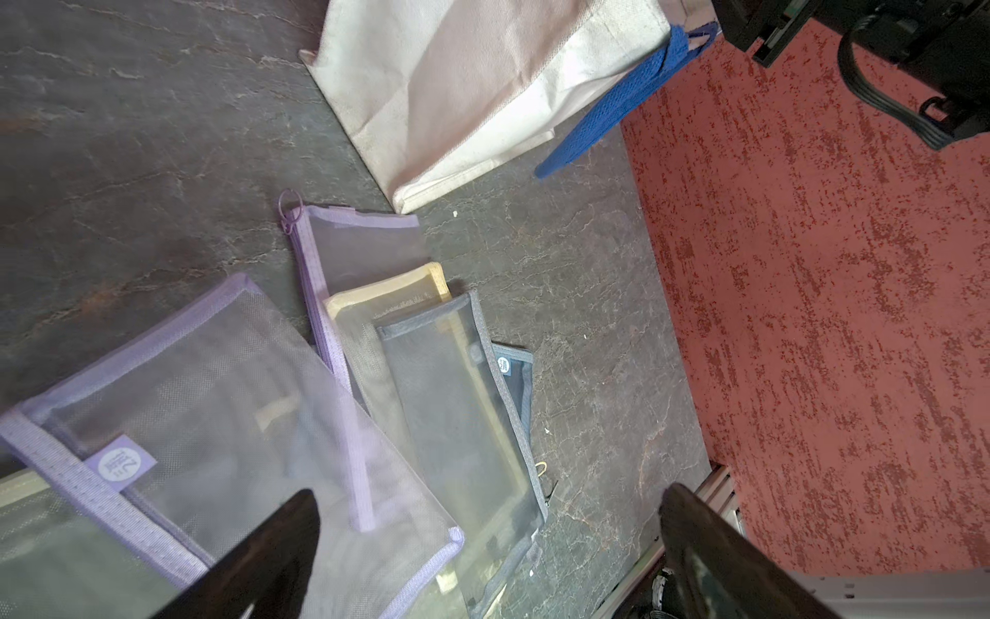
Looking at the wrist camera feed, what's the up/down separation between the bag at (451, 82) and the gripper's pointing line? In inches, please.
Up 4.3 inches.
Where does the bag at (451, 82) sit, left or right, with respect to the gripper?
Left.
how far till the fingertips are even with the bag at (451, 82)
In inches, please.
9.1 inches.
